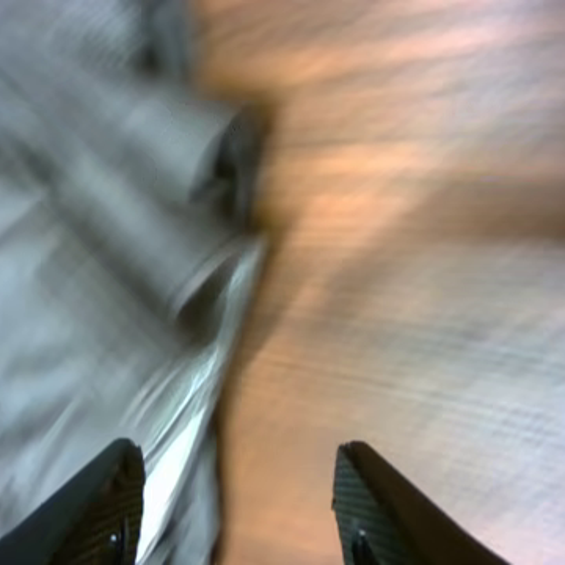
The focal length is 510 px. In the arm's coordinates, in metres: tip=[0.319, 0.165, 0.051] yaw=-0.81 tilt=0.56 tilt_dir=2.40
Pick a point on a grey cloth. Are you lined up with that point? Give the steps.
Grey cloth: at (24, 204)
Where the gripper would land: (352, 324)
Error right in the picture ~ -0.139 m
Error up in the picture ~ 0.009 m
Picture right, in the arm's axes = (cos(yaw), sin(yaw)) = (cos(-0.81), sin(-0.81)) = (0.689, -0.724)
Picture up, in the arm's axes = (-sin(yaw), cos(yaw)) = (0.724, 0.689)
Move = error right * picture right + error up * picture up = -0.139 * (0.689, -0.724) + 0.009 * (0.724, 0.689) = (-0.089, 0.107) m
New position = tip + move = (0.319, 0.165) + (-0.089, 0.107) = (0.230, 0.272) m
Distance to move = sqrt((-0.089)**2 + 0.107**2) = 0.139 m
Lined up (within 0.02 m)? 0.139 >= 0.02, so no
